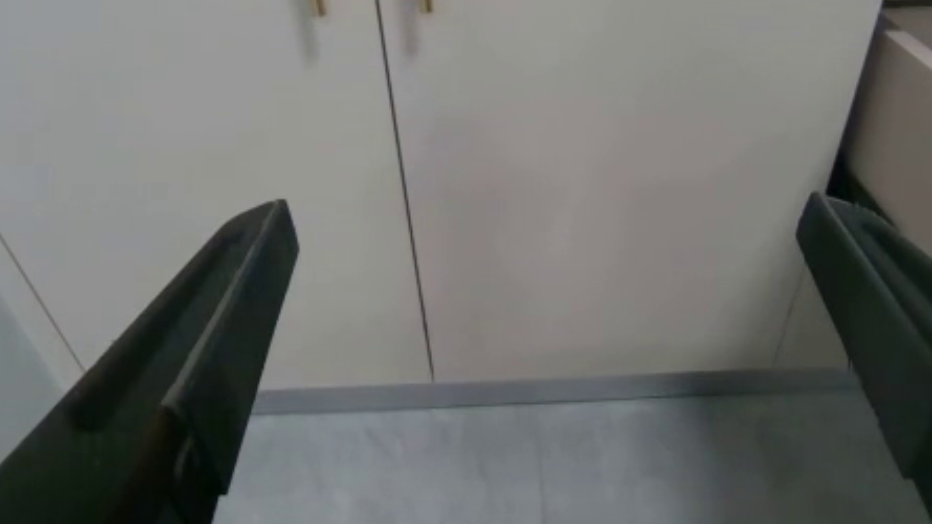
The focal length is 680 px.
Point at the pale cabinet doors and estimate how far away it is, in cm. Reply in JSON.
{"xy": [627, 116], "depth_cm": 61.6}
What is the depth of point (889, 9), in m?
0.623
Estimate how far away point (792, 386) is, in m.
0.948
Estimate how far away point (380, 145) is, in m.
0.625
